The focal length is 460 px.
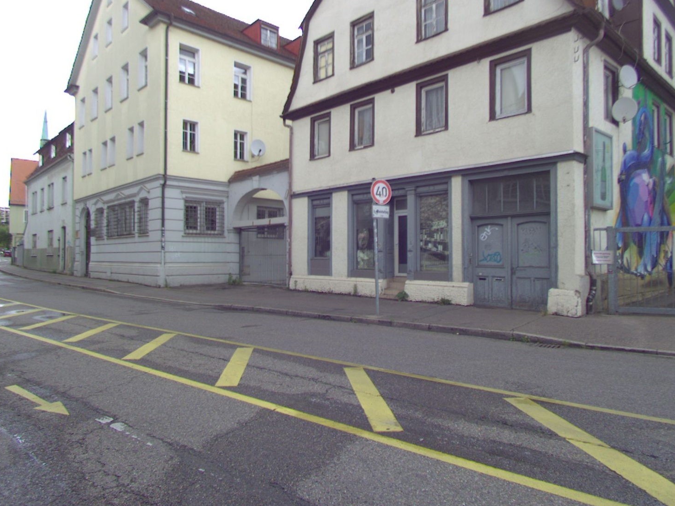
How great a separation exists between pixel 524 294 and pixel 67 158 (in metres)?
26.7

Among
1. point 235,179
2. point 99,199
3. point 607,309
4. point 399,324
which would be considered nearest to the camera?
point 399,324

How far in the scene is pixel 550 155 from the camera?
11.0m

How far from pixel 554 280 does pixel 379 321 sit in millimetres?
4254

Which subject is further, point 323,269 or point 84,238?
point 84,238

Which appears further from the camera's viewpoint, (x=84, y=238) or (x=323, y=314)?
(x=84, y=238)

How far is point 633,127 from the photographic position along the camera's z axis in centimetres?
1371

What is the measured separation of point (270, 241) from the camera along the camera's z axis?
74.1 feet

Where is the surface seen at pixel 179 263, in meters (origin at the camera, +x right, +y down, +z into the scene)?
(-6.69, 0.42, 19.20)

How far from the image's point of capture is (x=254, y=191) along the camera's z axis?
1967 centimetres

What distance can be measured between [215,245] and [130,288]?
3.94m

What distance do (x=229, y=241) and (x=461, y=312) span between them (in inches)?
484

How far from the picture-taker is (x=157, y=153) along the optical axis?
1850cm

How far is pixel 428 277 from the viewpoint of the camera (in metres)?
13.4

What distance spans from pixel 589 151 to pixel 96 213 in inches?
898

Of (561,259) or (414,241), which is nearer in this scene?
(561,259)

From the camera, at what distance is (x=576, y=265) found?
10.8m

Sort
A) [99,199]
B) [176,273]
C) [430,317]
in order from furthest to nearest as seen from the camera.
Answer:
[99,199] → [176,273] → [430,317]

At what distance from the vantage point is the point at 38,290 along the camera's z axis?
18.6m

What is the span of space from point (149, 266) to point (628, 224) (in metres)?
17.1

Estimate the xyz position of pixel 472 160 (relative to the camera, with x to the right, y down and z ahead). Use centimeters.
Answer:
(357, -240, 1247)

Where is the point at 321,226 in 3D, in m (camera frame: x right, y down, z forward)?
(-0.60, -0.92, 16.70)

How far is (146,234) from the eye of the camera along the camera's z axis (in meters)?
20.0
